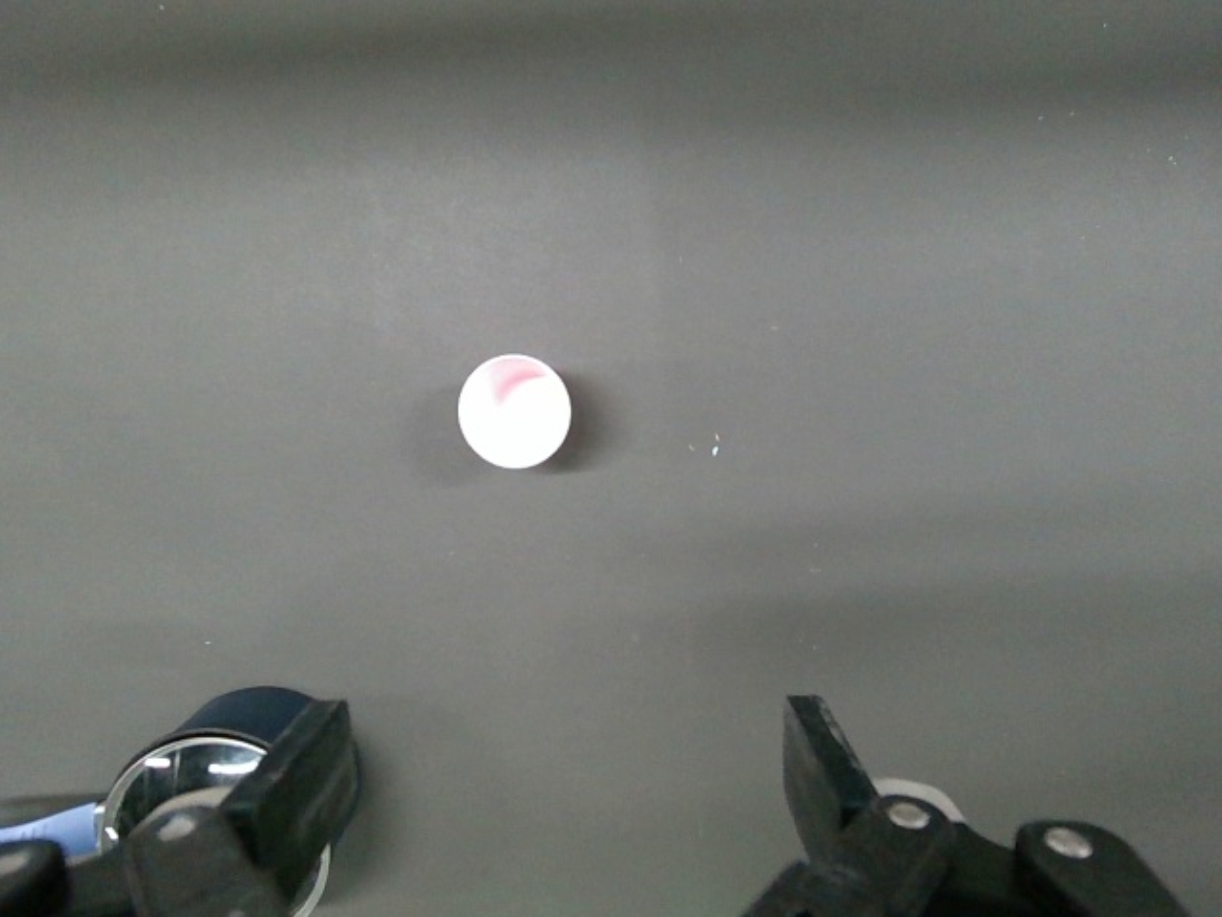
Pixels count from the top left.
### Using the pink cup as the anchor, which vertical direction in the image is the dark blue pot at pixel <210, 749>? Answer up or down.
Down

### is the pink cup more than 12 centimetres across
(Y/N)
N

### Must the dark blue pot at pixel <210, 749> go left or right to be in the horizontal centre of the picture?
Right

